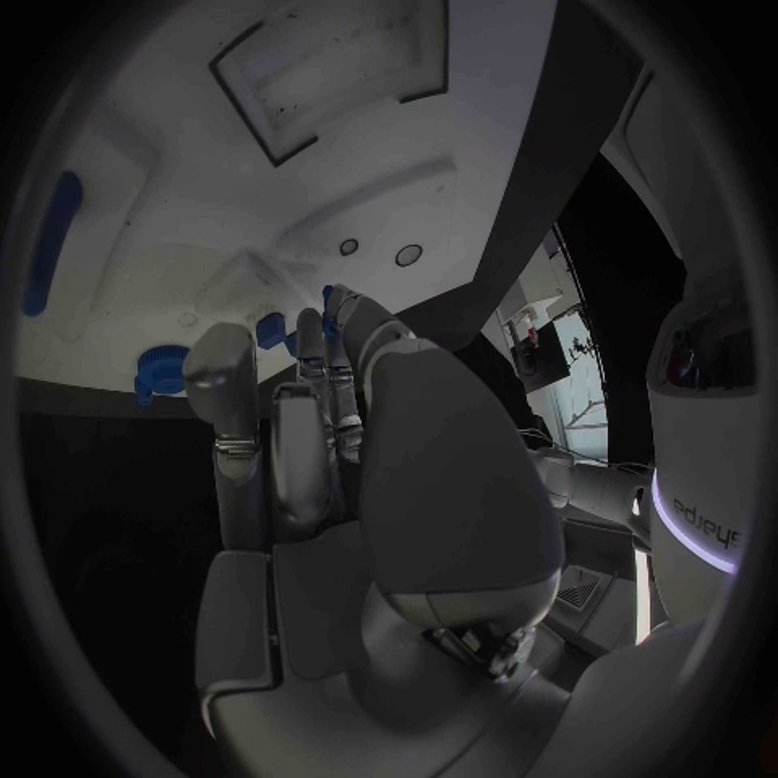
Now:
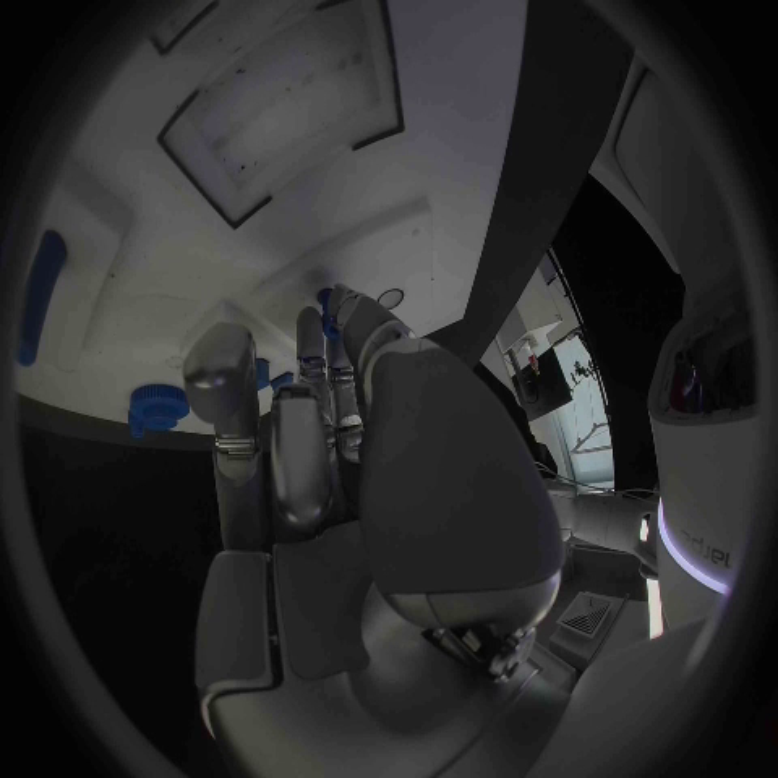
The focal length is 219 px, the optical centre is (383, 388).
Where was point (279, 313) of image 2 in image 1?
[300, 265]
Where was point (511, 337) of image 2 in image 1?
[511, 309]
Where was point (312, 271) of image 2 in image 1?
[339, 221]
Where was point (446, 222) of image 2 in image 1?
[468, 183]
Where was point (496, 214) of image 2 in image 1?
[513, 181]
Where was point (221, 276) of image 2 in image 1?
[245, 222]
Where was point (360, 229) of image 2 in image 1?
[390, 181]
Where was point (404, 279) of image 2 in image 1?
[423, 235]
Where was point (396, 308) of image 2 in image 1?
[413, 265]
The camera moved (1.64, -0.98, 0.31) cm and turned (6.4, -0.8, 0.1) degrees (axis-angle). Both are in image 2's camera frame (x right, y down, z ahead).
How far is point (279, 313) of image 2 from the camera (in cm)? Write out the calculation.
In image 1: (300, 265)
Lens distortion: too large to triangulate
Depth ~ 12.8 cm
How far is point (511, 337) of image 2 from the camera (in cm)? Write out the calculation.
In image 1: (511, 309)
Lens distortion: too large to triangulate
Depth ~ 141.3 cm
